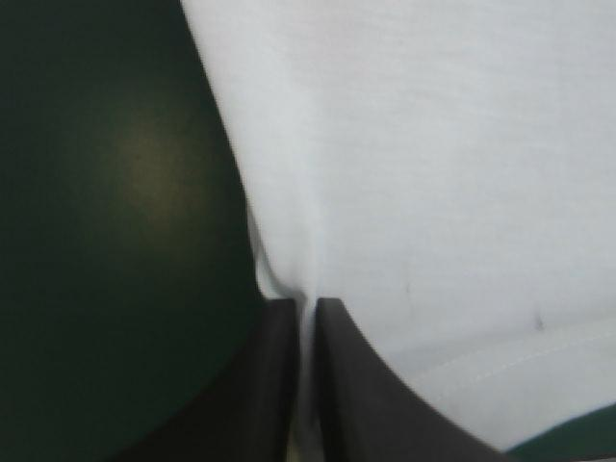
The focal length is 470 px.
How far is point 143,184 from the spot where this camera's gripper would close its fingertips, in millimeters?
96

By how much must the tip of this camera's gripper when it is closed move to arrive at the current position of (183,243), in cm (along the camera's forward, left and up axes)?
(6.4, 4.8, 1.7)

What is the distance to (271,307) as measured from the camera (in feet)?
0.357

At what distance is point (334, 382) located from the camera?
81 mm

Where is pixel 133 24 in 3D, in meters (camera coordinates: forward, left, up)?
(0.170, 0.060, 0.065)

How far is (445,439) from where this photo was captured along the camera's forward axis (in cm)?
6.3

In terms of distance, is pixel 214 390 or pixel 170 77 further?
pixel 170 77

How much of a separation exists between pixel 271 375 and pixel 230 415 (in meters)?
0.013

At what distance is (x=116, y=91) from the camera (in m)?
0.175

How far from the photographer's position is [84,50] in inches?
6.82

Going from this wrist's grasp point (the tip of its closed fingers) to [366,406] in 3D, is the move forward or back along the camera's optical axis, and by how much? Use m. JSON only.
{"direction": "back", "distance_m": 0.048}

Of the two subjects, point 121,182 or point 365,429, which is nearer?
point 365,429

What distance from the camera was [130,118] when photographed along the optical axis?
176 mm

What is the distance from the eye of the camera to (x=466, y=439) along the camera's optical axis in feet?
0.207

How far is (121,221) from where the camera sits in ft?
0.604

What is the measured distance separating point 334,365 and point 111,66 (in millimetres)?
140

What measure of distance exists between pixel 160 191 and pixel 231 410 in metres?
0.124

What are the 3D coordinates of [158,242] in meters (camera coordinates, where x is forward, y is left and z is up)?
(0.184, 0.056, -0.013)

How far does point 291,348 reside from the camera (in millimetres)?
100

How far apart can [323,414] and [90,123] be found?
136 millimetres

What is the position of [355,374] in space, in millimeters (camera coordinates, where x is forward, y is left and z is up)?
(81, -9, -29)

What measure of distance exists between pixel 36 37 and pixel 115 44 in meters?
0.030

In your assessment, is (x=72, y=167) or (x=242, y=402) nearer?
(x=242, y=402)

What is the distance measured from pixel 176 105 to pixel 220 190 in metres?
0.035
